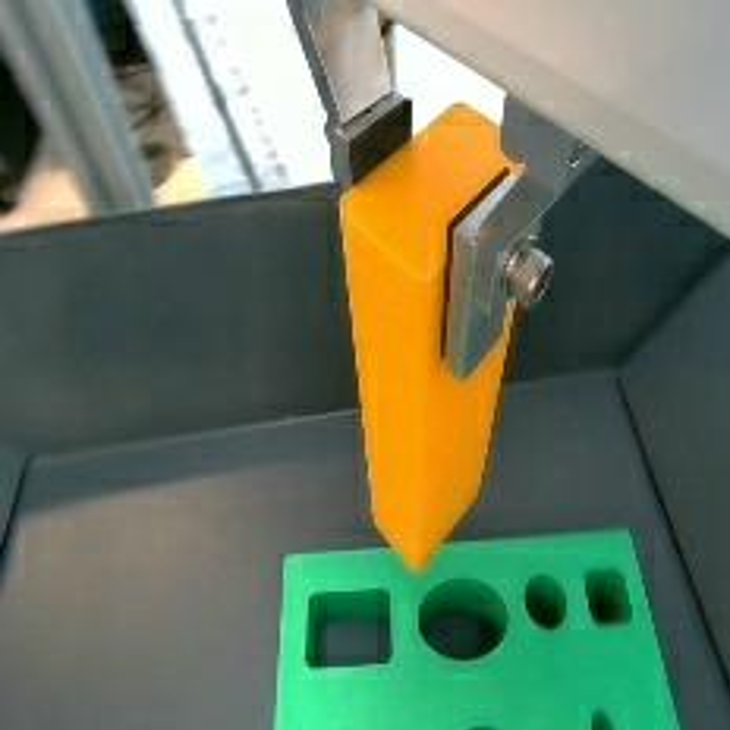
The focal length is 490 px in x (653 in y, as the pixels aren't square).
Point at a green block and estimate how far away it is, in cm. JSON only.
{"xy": [545, 649], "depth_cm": 29.3}
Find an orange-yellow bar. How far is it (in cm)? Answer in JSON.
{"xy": [426, 432], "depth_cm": 16.2}
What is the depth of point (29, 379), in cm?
37.7
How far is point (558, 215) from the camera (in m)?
0.35
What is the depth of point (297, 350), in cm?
39.4
